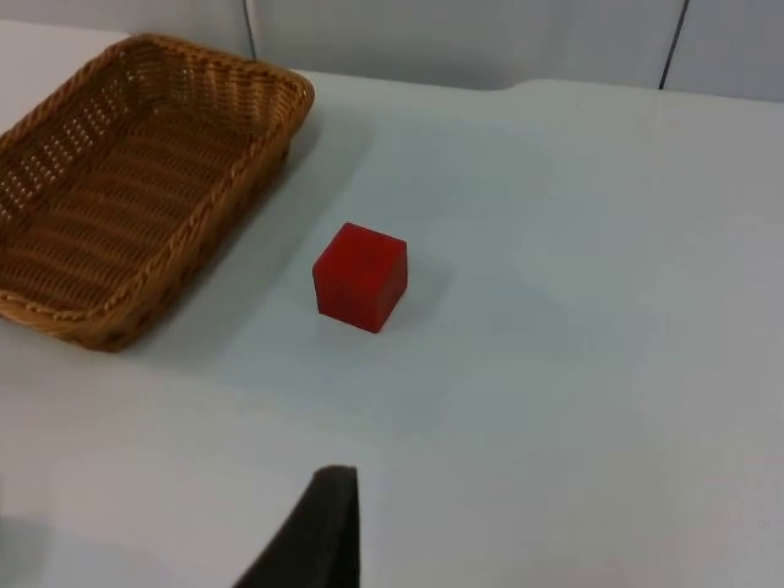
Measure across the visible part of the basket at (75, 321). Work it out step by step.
Actual span ~ 18.9 cm
Edge pixels: (39, 103), (217, 250)
Span in pixels = sqrt((217 - 39)**2 + (250 - 103)**2) = 231 px
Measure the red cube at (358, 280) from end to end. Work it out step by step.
Actual span ~ 6.8 cm
Edge pixels: (343, 321), (377, 231)
Span in pixels = sqrt((377 - 343)**2 + (321 - 231)**2) = 96 px
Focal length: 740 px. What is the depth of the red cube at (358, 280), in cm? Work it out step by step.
Distance = focal length * actual span / span in pixels = 740 * 6.8 / 96 = 52.4 cm
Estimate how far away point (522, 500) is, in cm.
44.7
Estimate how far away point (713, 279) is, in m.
0.550
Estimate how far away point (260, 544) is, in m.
0.434
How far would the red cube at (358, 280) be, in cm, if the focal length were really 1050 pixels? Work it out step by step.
Distance = focal length * actual span / span in pixels = 1050 * 6.8 / 96 = 74.4 cm
